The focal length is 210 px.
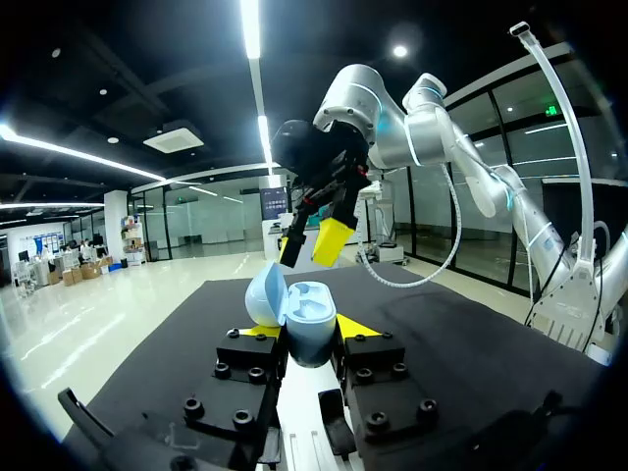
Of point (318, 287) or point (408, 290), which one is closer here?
point (318, 287)

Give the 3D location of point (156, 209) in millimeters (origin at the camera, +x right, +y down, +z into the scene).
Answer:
(-4268, -784, 4256)

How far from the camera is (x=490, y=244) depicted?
1923 millimetres

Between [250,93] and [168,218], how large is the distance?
3928 millimetres

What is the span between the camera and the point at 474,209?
2.12 metres

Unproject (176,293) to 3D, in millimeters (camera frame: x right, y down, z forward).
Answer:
(-1867, 730, 2217)

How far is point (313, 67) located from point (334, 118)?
7.754ft

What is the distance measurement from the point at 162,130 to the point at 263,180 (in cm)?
269.1

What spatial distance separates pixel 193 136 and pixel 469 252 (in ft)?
14.65

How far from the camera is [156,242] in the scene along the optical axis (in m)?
4.25

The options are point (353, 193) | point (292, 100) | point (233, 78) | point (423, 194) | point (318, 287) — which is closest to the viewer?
point (318, 287)

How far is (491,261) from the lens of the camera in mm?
1902

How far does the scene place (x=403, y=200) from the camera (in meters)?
3.59

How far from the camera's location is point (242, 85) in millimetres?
1925

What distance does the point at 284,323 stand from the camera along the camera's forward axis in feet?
0.32

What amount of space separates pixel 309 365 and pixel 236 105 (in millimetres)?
3180

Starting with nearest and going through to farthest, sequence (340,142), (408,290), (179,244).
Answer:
(340,142), (408,290), (179,244)

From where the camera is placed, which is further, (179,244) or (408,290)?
(179,244)

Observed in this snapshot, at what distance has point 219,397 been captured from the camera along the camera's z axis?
0.05 metres

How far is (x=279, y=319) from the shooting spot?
94 millimetres

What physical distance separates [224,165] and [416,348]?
17.190ft

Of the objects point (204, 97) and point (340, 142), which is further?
point (204, 97)

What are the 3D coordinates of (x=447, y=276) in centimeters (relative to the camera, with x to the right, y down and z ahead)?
(176.0, 50.1, 234.6)
